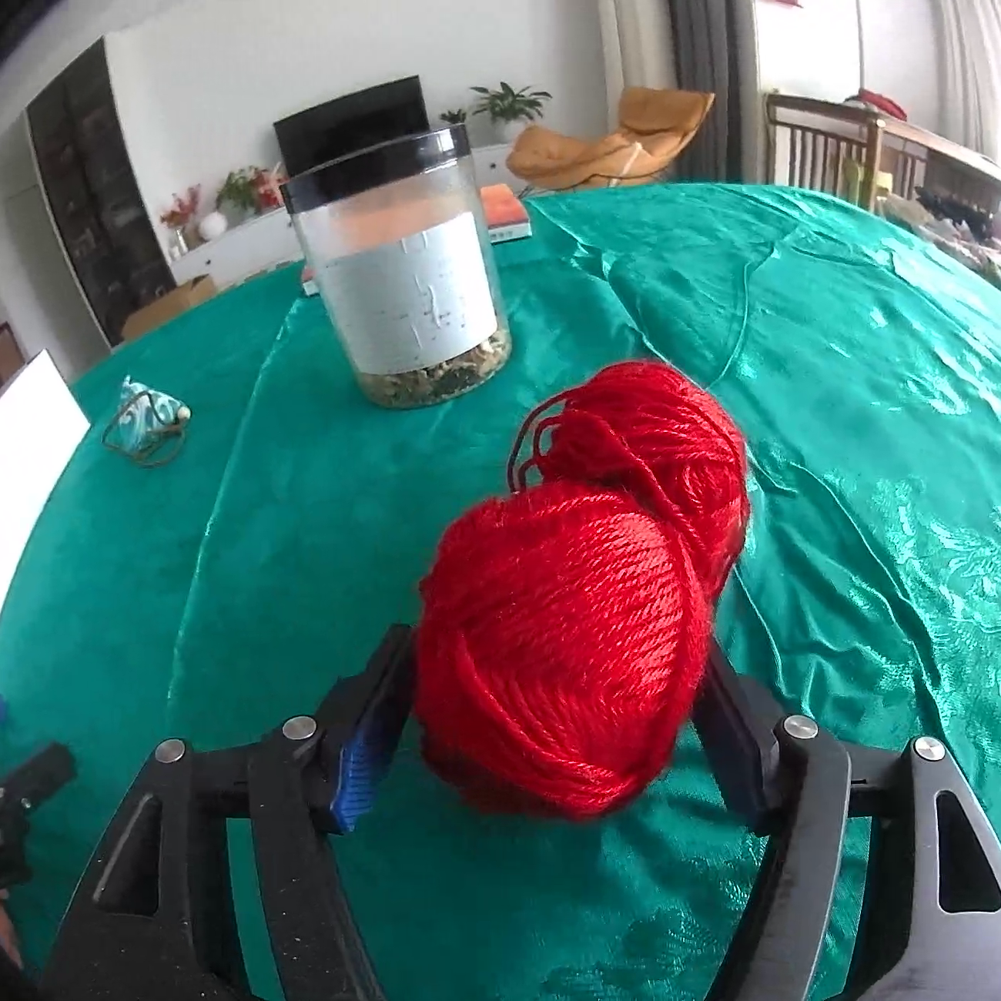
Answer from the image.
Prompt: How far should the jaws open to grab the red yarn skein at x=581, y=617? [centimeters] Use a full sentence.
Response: The physical width of the red yarn skein at x=581, y=617 comes out to 5.6 centimeters.

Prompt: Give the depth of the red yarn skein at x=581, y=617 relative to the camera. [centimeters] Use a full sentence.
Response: The red yarn skein at x=581, y=617 lies at roughly 7.7 centimeters from the camera.

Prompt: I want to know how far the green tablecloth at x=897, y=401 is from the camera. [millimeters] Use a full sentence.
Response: The z-distance from the camera to the green tablecloth at x=897, y=401 is 175 millimeters.

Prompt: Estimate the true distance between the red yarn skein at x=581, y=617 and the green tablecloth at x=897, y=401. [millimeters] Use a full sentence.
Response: A straight line from the red yarn skein at x=581, y=617 to the green tablecloth at x=897, y=401 would be 201 millimeters long.

